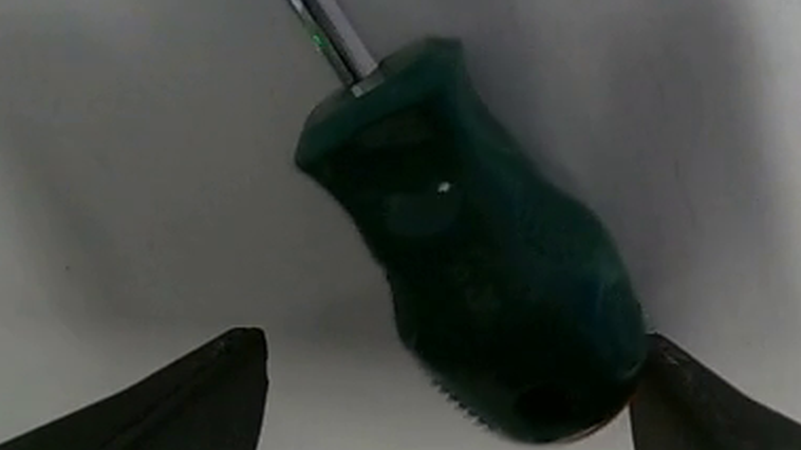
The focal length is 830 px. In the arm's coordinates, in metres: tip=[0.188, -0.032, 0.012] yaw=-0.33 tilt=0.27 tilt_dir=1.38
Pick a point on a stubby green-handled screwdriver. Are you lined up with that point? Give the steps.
Stubby green-handled screwdriver: pixel (518, 311)
Where the gripper would land: (444, 330)
Error right in the image ≈ 0.013 m
Error up in the image ≈ 0.027 m
Image right, in the arm's axes = (cos(yaw), sin(yaw)) = (cos(-0.33), sin(-0.33)) = (0.946, -0.324)
Image up, in the arm's axes = (-sin(yaw), cos(yaw)) = (0.324, 0.946)
Move = error right × image right + error up × image up = 0.013 × (0.946, -0.324) + 0.027 × (0.324, 0.946) = (0.021, 0.021) m
Goal = tip + move = (0.188, -0.032) + (0.021, 0.021) = (0.209, -0.011) m
Distance to move = √(0.021² + 0.021²) = 0.030 m
Lined up (within 0.02 m)? 0.030 ≥ 0.02, so no
